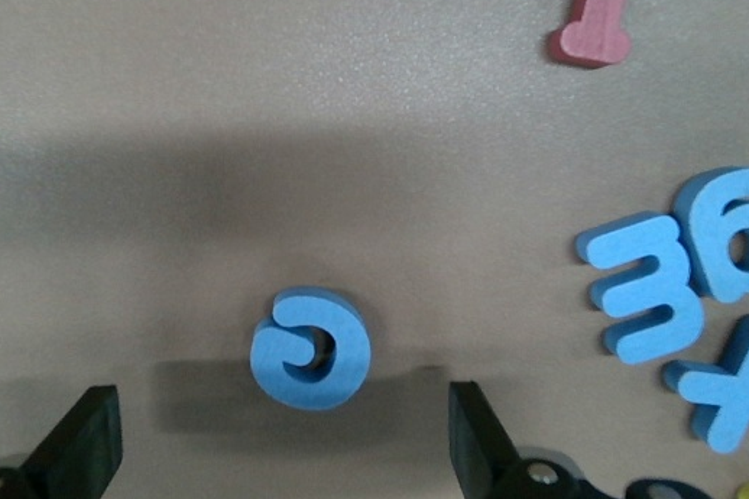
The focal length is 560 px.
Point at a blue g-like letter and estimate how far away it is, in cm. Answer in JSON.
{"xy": [288, 373], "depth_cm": 14.7}
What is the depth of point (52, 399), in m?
0.158
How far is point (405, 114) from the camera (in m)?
0.146
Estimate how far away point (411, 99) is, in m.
0.146
